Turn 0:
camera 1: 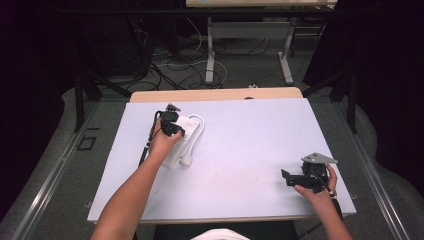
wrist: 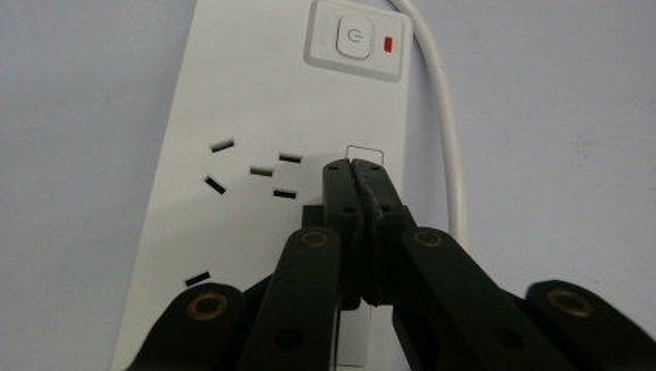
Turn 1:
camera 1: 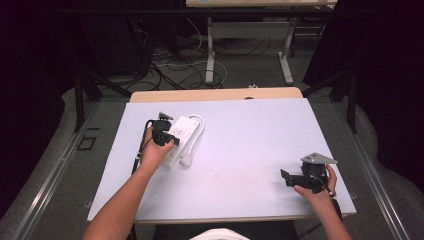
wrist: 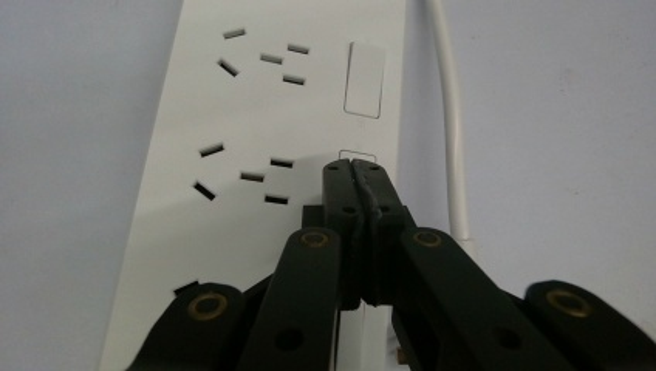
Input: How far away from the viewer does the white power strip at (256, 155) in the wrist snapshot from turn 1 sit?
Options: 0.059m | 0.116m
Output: 0.116m
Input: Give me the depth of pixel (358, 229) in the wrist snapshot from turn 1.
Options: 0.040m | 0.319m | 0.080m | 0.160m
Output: 0.080m
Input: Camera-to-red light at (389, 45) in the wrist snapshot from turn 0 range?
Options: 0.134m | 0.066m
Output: 0.134m
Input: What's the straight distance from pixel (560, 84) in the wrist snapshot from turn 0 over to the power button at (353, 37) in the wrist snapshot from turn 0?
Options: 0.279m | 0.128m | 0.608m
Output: 0.128m
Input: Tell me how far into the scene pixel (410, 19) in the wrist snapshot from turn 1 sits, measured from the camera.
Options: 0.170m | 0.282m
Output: 0.170m
